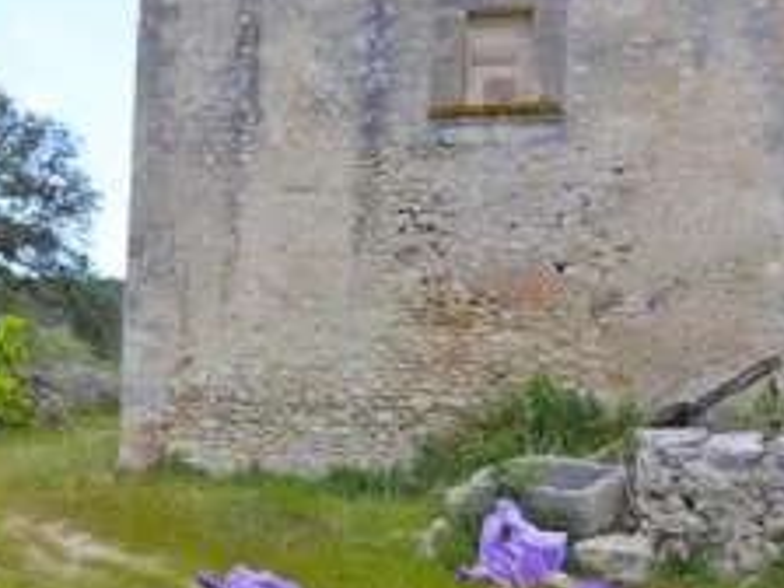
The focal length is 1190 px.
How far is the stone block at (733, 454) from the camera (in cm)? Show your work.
Edges: (703, 451), (765, 451)
Physical size ≈ 37.9 cm
Size in pixels = 765 − 703 = 62 px
Distance = focal length × physical size / size in pixels = 1190 × 37.9 / 62 = 727.4 cm
